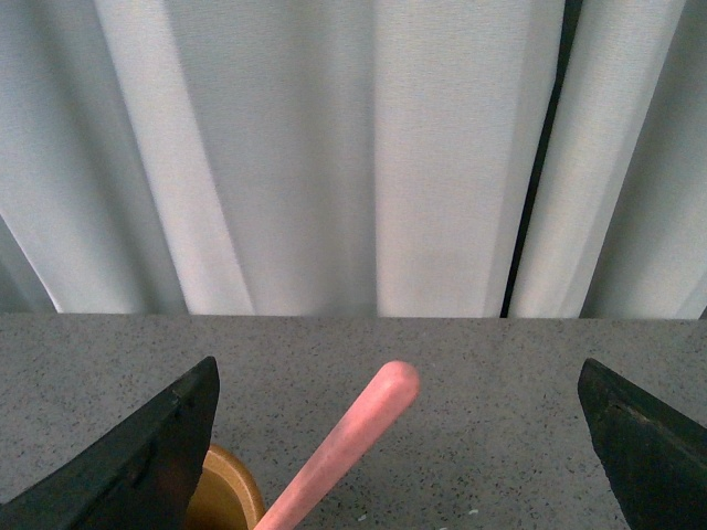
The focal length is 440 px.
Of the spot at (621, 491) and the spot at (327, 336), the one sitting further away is the spot at (327, 336).
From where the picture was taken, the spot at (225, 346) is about 38.4 cm away.
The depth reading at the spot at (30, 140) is 32.5 cm.
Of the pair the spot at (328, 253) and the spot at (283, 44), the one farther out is the spot at (328, 253).
